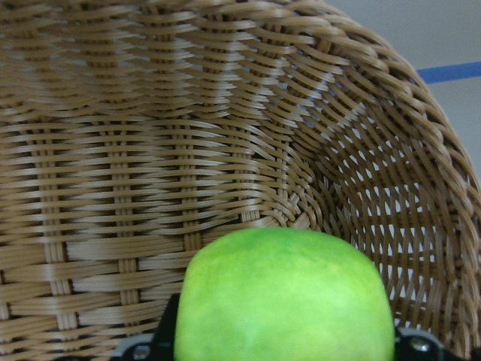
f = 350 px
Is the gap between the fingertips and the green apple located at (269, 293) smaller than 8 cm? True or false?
True
